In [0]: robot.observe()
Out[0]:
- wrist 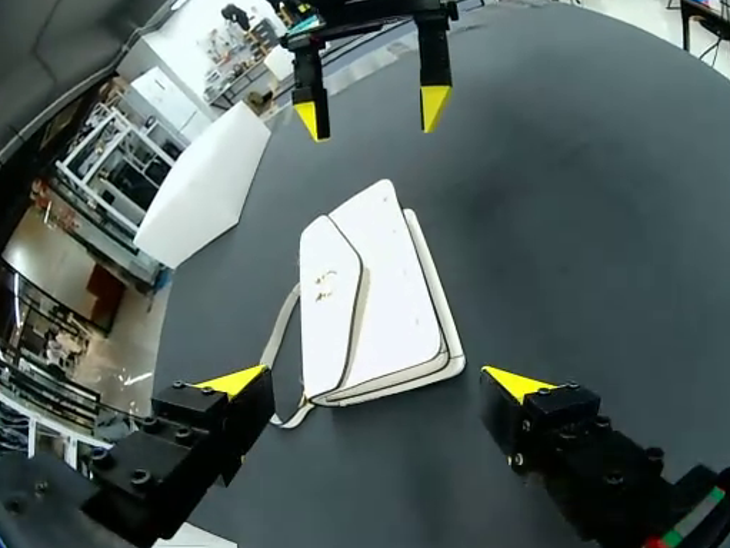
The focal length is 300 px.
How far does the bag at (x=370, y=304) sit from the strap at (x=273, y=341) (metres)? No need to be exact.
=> 0.18 metres
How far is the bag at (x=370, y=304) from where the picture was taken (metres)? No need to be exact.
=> It's about 0.25 metres away.
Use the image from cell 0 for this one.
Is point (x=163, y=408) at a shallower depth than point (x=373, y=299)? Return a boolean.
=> True
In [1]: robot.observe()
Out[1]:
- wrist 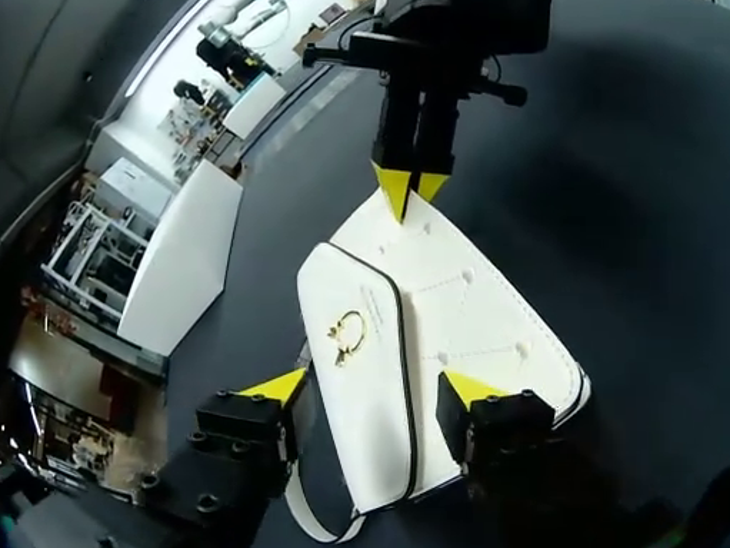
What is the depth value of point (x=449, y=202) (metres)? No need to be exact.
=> It's roughly 0.26 metres from the lens.
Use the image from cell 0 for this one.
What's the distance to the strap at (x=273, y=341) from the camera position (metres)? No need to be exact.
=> It's 0.37 metres away.
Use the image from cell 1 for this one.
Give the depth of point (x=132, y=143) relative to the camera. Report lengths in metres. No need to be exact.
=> Depth: 3.73 metres.
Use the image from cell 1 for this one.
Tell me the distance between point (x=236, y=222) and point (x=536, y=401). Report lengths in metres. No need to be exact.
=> approx 0.70 metres
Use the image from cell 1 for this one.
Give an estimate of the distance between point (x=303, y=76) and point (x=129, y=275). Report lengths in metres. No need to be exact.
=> 3.27 metres or so.
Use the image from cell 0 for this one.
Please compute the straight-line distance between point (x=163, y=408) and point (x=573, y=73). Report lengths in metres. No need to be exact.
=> Close to 0.59 metres.
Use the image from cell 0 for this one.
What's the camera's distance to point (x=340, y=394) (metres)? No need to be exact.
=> Approximately 0.23 metres.
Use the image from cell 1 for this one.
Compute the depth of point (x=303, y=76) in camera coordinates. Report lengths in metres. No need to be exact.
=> Roughly 1.21 metres from the viewpoint.
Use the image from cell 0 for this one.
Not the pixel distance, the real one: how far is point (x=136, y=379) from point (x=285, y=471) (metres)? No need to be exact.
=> That's roughly 3.17 metres.
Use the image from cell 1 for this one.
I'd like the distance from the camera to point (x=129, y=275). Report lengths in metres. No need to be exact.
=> 2.91 metres or so.
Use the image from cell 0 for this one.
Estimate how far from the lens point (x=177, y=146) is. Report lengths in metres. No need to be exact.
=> 3.39 metres.
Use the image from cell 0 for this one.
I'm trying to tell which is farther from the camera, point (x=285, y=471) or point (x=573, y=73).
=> Probably point (x=573, y=73).
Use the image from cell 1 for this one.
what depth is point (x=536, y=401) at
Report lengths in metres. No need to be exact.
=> Maybe 0.08 metres.
